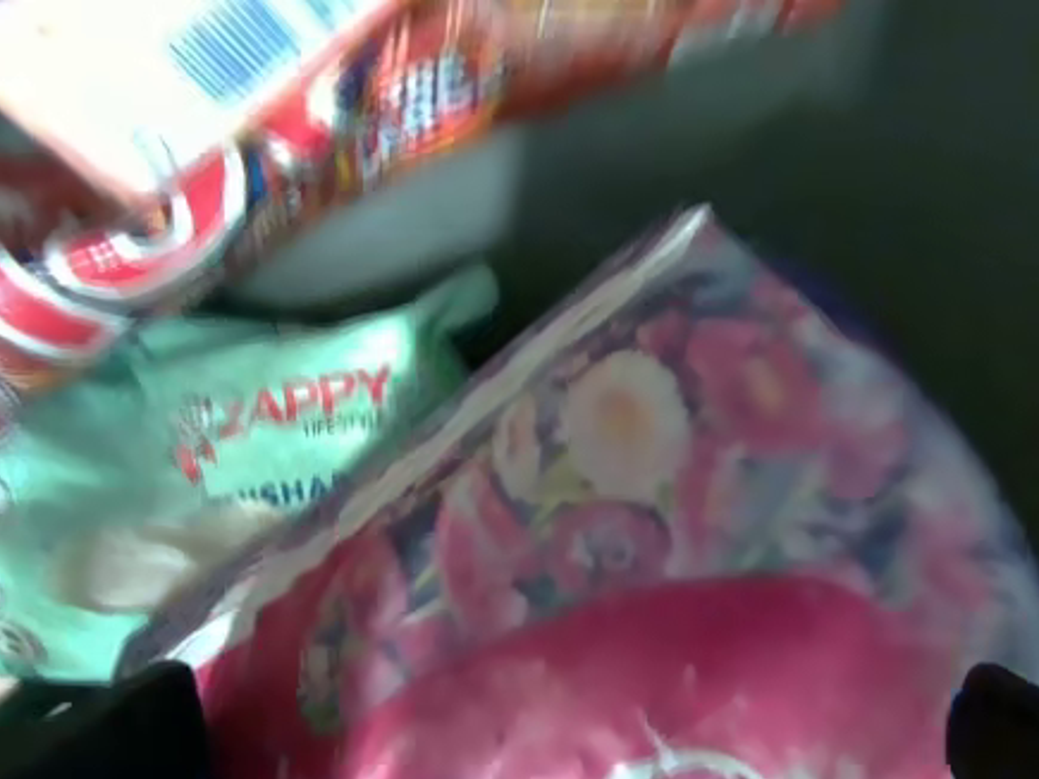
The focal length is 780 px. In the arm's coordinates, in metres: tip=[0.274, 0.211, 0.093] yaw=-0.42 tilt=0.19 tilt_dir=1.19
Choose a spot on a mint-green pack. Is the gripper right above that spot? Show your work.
Mint-green pack: pixel (51, 529)
Where the gripper would land: (564, 705)
Error right in the image ≈ -0.090 m
Error up in the image ≈ 0.005 m
Image right, in the arm's axes = (cos(yaw), sin(yaw)) = (cos(-0.42), sin(-0.42)) = (0.913, -0.408)
Image up, in the arm's axes = (-sin(yaw), cos(yaw)) = (0.408, 0.913)
Move = error right · image right + error up · image up = -0.090 · (0.913, -0.408) + 0.005 · (0.408, 0.913) = (-0.080, 0.041) m
Target = tip + move = (0.274, 0.211) + (-0.080, 0.041) = (0.194, 0.252) m
Length of the move = √((-0.080)² + 0.041²) = 0.090 m
Lined up (within 0.02 m)? 0.090 ≥ 0.02, so no
